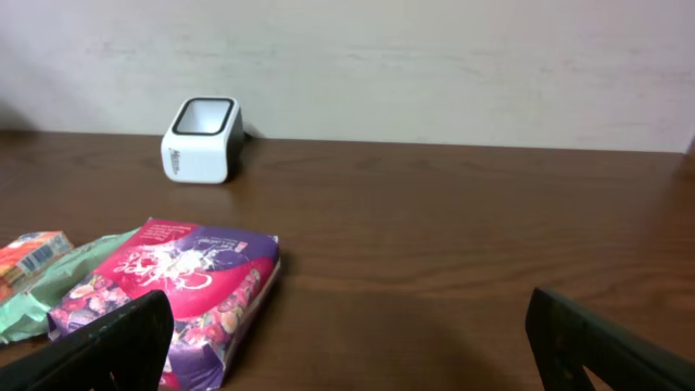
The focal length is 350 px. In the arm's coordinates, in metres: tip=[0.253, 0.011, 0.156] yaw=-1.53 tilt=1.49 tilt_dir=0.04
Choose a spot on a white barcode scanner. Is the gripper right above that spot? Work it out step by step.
White barcode scanner: pixel (203, 137)
Where the gripper would land: below the picture
Error right in the picture ≈ -0.185 m
Error up in the picture ≈ 0.363 m
Picture right, in the arm's axes = (cos(yaw), sin(yaw)) = (cos(-1.53), sin(-1.53)) = (0.041, -0.999)
Picture up, in the arm's axes = (-sin(yaw), cos(yaw)) = (0.999, 0.041)
Move = error right × picture right + error up × picture up = -0.185 × (0.041, -0.999) + 0.363 × (0.999, 0.041) = (0.355, 0.200) m
Goal = tip + move = (0.253, 0.011) + (0.355, 0.200) = (0.608, 0.211) m
Length of the move = √(0.355² + 0.200²) = 0.407 m
Lined up (within 0.02 m)? 0.407 ≥ 0.02, so no
